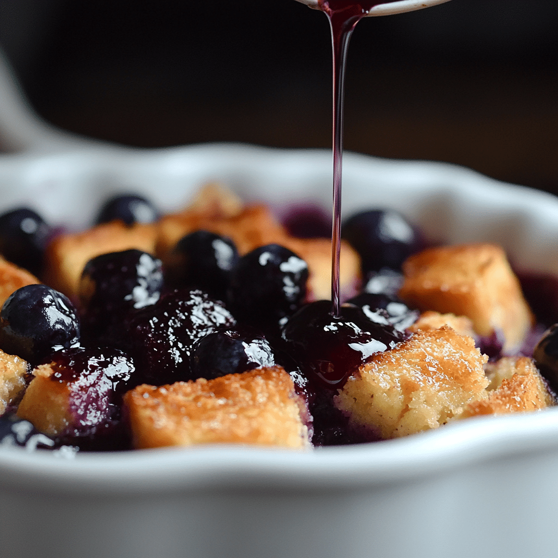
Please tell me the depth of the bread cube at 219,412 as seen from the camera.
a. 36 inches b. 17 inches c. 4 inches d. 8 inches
d

